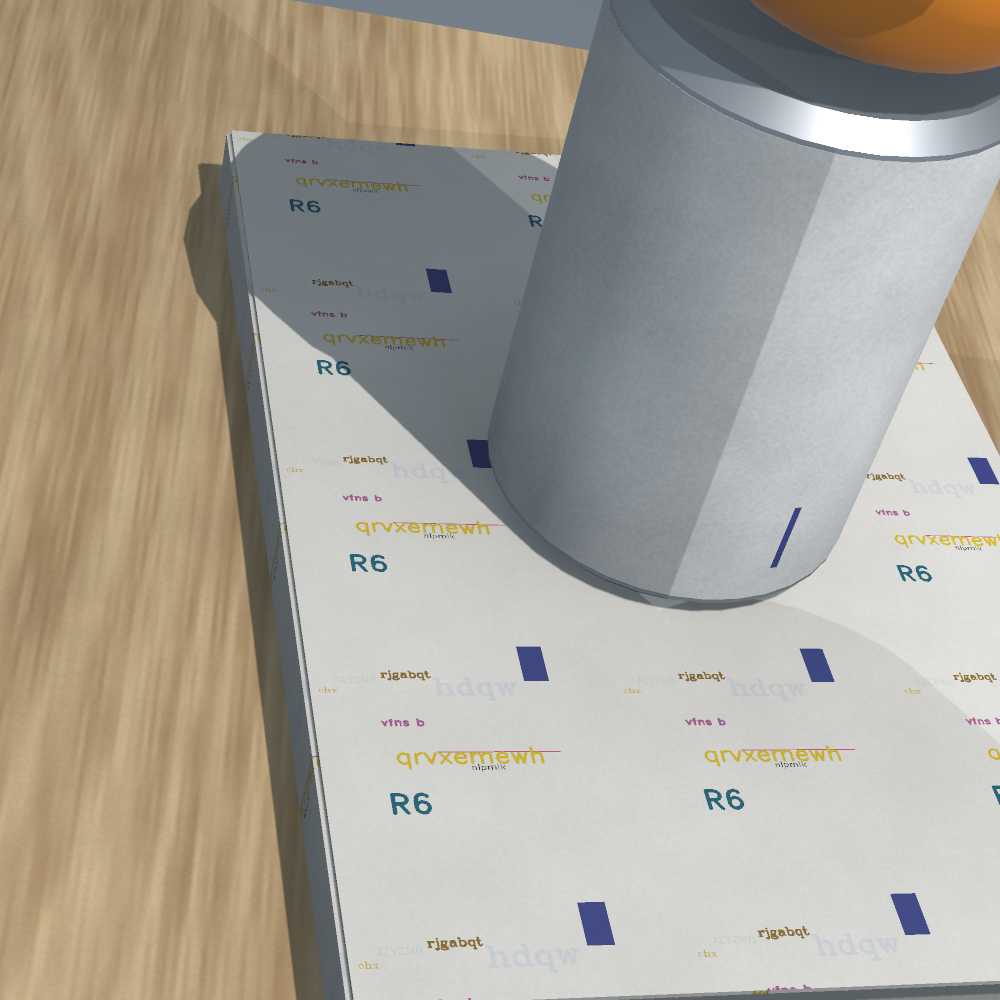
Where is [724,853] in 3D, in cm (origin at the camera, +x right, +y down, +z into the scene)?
(3.8, 6.0, 34.5)

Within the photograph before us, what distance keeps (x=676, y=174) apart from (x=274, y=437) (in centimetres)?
11.0

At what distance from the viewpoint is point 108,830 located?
1.120 ft

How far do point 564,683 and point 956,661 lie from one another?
0.08 metres

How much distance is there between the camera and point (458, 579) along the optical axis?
1.245 ft

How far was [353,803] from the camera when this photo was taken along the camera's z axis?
0.34m

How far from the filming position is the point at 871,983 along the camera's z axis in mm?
331

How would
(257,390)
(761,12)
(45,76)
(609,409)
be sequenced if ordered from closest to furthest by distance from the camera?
(761,12) < (609,409) < (257,390) < (45,76)

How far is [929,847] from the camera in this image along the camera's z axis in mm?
355

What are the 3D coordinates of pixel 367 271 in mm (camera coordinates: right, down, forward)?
(-29, -50, 443)

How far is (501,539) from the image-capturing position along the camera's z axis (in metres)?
0.39

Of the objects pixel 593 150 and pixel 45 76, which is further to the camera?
pixel 45 76

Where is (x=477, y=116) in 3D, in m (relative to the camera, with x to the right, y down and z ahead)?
(-0.006, -0.100, 0.528)

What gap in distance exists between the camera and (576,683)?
0.37 meters

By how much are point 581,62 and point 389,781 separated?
0.28m

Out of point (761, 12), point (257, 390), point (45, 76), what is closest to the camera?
point (761, 12)

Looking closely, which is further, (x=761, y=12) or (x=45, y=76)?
(x=45, y=76)

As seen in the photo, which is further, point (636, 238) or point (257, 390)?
point (257, 390)

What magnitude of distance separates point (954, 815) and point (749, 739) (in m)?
0.04

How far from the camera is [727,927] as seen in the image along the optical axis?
33.3 centimetres

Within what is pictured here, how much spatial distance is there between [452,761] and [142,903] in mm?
57

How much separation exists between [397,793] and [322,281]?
5.47 inches

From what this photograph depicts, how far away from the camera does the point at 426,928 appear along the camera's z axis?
1.053 ft
